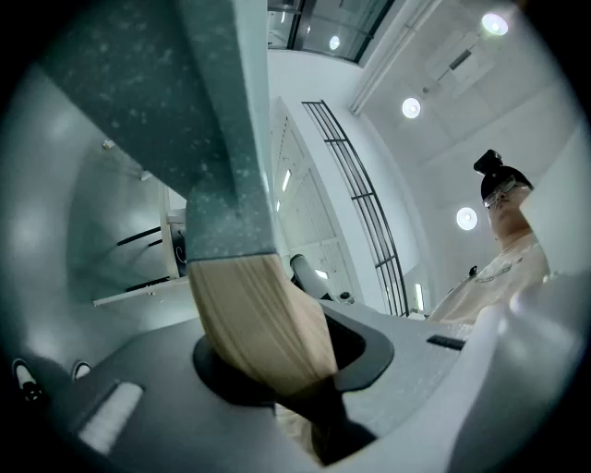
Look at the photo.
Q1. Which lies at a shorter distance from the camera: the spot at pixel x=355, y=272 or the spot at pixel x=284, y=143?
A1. The spot at pixel x=355, y=272, by the look of it.

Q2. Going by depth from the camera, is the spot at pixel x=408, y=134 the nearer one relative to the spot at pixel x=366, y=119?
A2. yes

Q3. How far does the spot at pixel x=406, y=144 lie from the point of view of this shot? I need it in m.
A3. The camera is 2.78 m from the spot at pixel x=406, y=144.

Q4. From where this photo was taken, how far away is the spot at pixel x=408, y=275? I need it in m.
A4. About 2.89 m.

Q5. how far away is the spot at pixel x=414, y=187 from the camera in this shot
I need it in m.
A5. The camera is 2.98 m from the spot at pixel x=414, y=187.

